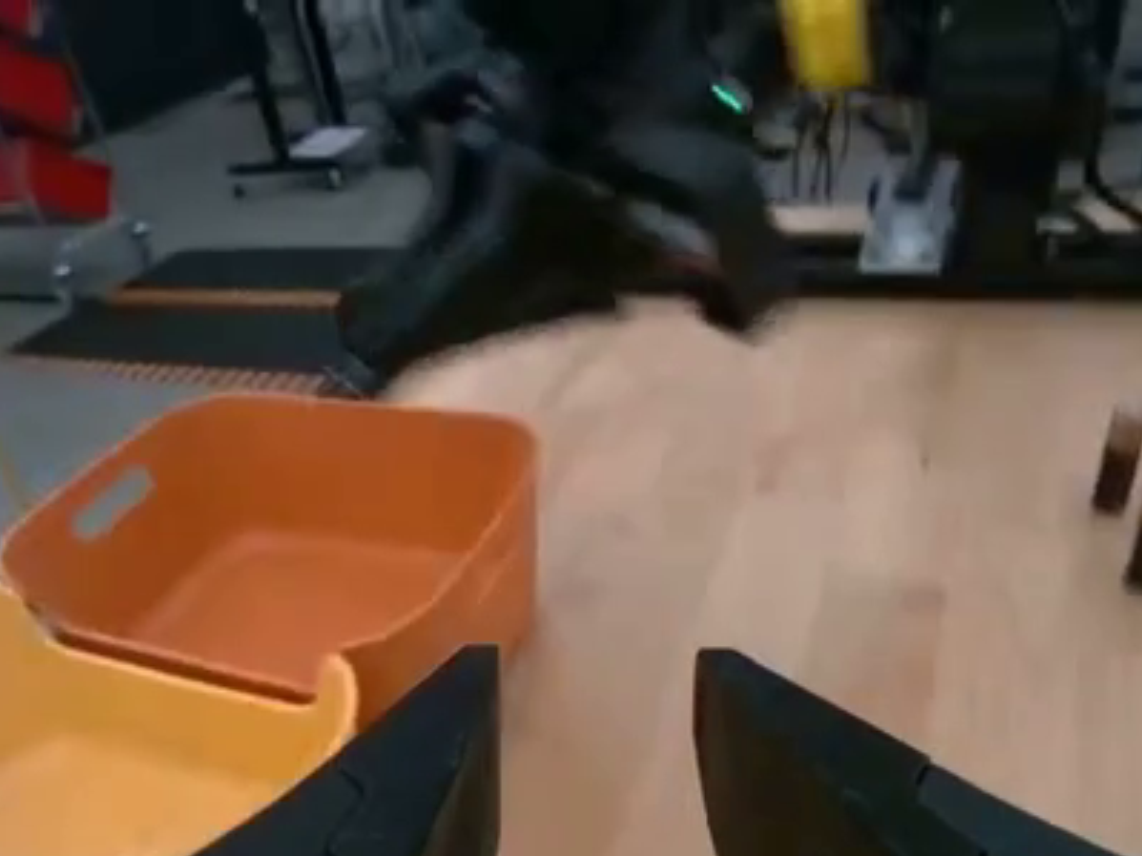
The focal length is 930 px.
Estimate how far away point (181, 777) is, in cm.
35.1
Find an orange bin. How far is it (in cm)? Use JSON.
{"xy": [290, 531], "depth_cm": 47.3}
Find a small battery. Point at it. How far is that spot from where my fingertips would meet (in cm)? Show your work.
Where the fingertips would meet: pixel (617, 688), depth ~ 11.0 cm
Small battery: pixel (1126, 442), depth ~ 38.7 cm
Ahead = object depth - fingertip depth = 38.7 - 11.0 = 27.7 cm
Right of the fingertips ~ 24.0 cm
Down from the fingertips ~ -5.4 cm
Total distance = sqrt(ahead**2 + right**2 + down**2) = sqrt(27.7**2 + 24.0**2 + (-5.4)**2) = 37.0 cm
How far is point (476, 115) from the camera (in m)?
0.293
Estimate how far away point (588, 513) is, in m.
0.464
